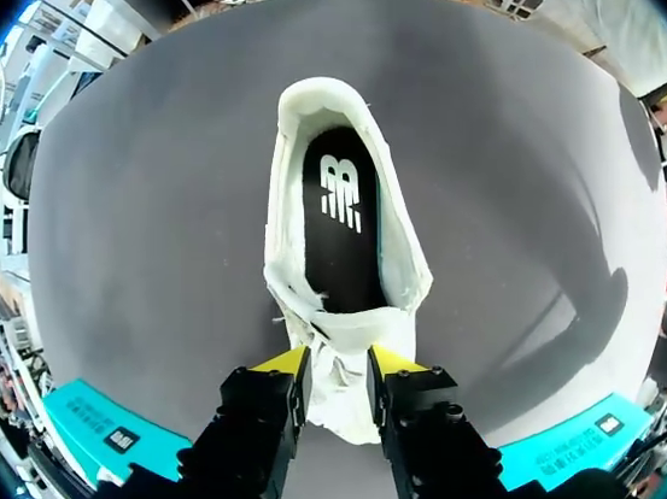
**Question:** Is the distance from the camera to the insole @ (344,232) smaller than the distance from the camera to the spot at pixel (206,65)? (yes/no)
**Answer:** yes

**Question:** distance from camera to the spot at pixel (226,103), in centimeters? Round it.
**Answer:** Around 23 cm.

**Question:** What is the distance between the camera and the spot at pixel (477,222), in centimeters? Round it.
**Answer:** It's about 22 cm away.

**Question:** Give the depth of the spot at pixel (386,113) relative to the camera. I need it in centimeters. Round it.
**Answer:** The depth is 22 cm.

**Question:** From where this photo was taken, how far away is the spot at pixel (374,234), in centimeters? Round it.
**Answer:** Its depth is about 19 cm.

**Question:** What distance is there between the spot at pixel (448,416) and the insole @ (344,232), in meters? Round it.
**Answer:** Looks like 0.14 m.

